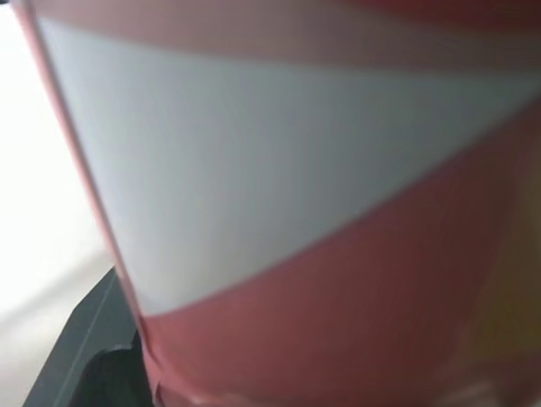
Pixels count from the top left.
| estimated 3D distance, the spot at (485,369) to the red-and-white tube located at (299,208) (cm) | 3.7 |
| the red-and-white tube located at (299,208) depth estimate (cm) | 5.3 |
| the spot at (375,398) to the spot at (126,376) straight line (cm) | 3.7 |
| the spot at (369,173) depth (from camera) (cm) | 5.0 |
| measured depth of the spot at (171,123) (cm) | 5.4 |
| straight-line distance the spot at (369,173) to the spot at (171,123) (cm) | 2.4 |
